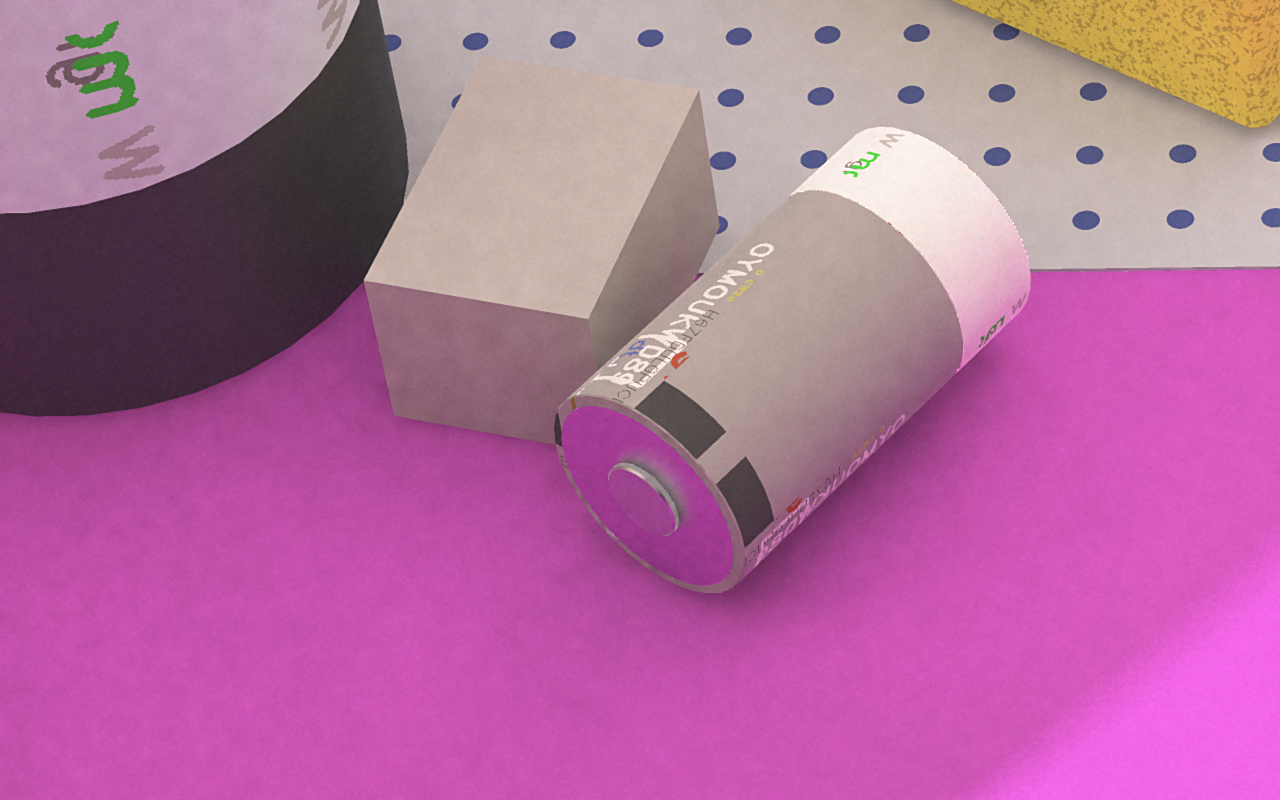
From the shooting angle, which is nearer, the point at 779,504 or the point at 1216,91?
the point at 779,504

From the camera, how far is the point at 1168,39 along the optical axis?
697mm

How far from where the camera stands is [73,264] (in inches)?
26.28

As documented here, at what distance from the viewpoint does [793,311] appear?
2.104 ft

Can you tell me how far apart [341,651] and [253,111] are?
2.92 inches

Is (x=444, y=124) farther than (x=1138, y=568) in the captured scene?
Yes

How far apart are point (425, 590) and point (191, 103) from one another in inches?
2.84

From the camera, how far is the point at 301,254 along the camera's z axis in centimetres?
68.5

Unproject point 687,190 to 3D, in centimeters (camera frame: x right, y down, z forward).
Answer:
(0.7, -2.9, 68.3)

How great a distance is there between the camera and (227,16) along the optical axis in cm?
65.1

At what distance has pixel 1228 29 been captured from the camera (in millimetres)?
687

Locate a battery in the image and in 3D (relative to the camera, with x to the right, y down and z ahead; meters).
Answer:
(793, 359), at (0.020, -0.005, 0.638)

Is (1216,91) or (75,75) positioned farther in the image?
(1216,91)

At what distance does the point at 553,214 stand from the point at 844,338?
1.93 inches

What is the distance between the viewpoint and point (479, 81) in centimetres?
68.7

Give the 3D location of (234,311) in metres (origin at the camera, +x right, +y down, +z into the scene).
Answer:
(-0.056, -0.012, 0.683)

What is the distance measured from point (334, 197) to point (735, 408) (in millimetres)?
82

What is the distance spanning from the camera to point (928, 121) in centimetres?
71.0
